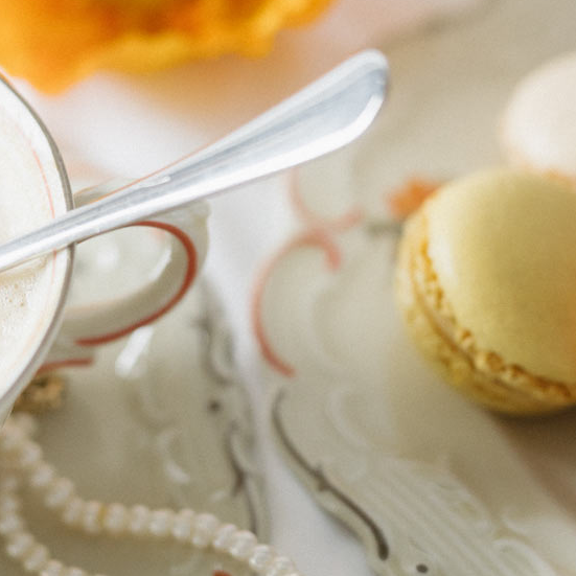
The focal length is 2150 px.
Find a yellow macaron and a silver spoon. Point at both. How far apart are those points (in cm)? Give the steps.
Yellow macaron: at (515, 291), depth: about 38.1 cm
Silver spoon: at (213, 165), depth: about 35.9 cm
Difference across the image: about 5.5 cm
Depth difference = 38.1 - 35.9 = 2.2 cm
Straight-line distance = sqrt(difference across the image^2 + depth difference^2) = sqrt(5.5^2 + 2.2^2) = 5.9 cm
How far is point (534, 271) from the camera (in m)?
0.383
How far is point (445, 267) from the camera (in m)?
0.385
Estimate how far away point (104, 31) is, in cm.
45.0
